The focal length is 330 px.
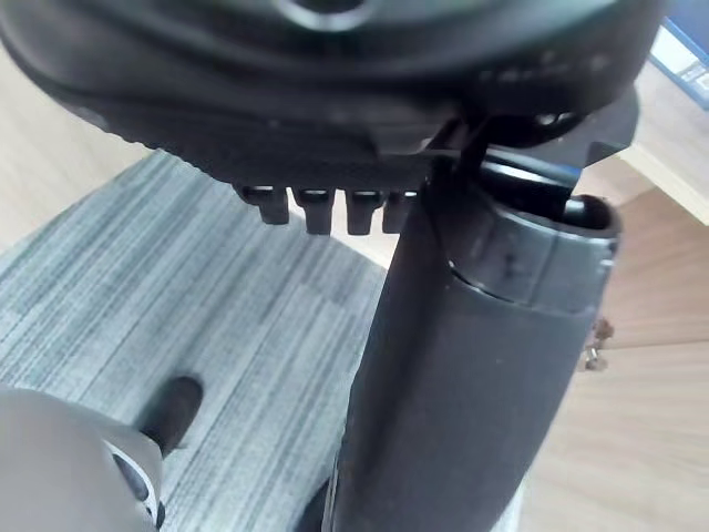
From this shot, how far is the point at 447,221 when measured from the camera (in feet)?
0.160

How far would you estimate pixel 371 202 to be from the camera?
4.69 inches

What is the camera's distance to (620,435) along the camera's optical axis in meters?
0.495

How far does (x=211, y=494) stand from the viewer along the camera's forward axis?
50.5cm

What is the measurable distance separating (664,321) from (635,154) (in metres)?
0.347

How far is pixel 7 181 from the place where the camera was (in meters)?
0.388

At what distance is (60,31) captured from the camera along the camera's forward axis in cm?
3.7

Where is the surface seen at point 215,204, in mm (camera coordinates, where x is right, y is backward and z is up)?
(-285, -619, 151)

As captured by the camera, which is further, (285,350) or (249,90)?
(285,350)

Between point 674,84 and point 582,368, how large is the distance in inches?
18.00

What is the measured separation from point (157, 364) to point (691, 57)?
2.525ft

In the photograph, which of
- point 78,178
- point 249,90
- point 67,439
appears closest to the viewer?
point 249,90

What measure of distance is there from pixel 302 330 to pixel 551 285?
58.8 centimetres

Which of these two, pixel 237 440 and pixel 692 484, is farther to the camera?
pixel 237 440

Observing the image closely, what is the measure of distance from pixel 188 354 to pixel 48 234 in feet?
0.961

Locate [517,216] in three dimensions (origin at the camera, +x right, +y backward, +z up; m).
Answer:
(0.020, -0.044, 0.009)

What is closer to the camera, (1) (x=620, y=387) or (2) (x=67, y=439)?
(2) (x=67, y=439)

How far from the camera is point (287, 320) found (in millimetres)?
604

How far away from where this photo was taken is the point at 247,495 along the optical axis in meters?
0.519

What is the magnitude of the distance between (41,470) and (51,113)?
39.6 centimetres

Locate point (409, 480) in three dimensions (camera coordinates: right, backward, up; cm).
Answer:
(0.8, -5.9, -3.5)

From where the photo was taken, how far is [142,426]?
498 mm

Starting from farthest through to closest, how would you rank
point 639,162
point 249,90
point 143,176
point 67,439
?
point 143,176, point 639,162, point 67,439, point 249,90
